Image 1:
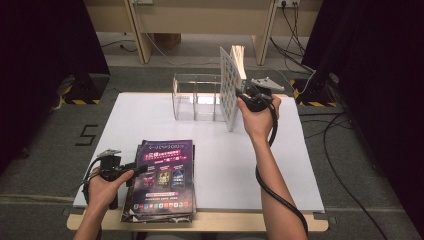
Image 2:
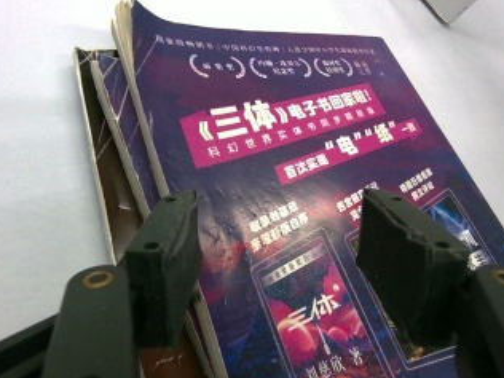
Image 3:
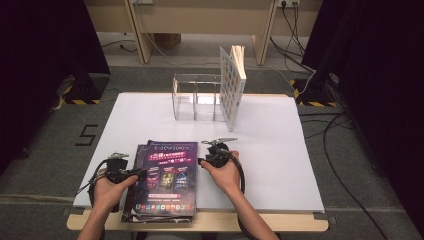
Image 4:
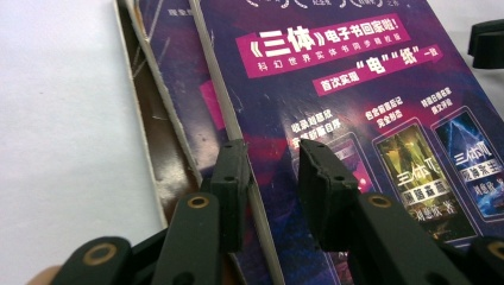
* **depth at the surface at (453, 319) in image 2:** 2.8 inches
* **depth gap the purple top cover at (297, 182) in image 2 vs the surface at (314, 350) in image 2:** 1.3 inches
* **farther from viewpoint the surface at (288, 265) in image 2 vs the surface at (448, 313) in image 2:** The surface at (288, 265) in image 2
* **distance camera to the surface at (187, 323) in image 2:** 5.0 inches
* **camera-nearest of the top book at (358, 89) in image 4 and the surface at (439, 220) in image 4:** The surface at (439, 220) in image 4
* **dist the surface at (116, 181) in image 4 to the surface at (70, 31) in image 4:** 3.3 inches
